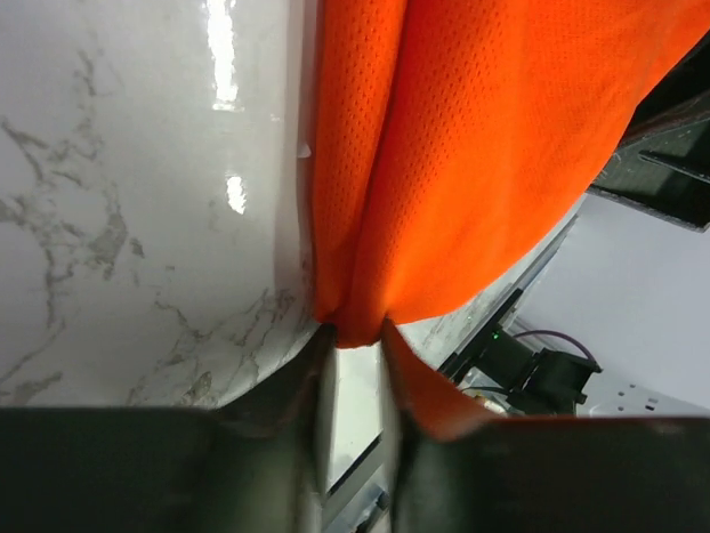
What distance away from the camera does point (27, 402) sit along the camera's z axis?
0.073m

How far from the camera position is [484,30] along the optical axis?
0.085 meters

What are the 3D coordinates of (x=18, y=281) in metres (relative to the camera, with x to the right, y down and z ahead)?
(-0.045, 0.002, 0.060)

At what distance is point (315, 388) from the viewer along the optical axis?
8.7cm

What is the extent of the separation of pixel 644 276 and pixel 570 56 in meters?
0.724

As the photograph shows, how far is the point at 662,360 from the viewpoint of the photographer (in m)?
0.760

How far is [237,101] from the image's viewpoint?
71mm

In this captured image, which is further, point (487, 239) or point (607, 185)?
point (607, 185)

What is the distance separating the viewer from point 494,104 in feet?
0.342

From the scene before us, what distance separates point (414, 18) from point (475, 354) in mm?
527

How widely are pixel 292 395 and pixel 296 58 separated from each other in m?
0.059

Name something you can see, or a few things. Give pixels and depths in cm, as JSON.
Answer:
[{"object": "orange shirt", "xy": [467, 144], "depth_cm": 10.9}]

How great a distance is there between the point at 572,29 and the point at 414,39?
0.062 meters

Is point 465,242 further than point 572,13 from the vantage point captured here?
Yes

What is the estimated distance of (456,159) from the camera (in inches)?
4.27

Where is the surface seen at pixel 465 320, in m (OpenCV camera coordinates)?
(0.102, 0.050, 0.415)

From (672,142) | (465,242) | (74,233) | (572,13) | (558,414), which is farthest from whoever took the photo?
(558,414)

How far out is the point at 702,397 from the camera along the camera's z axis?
740mm
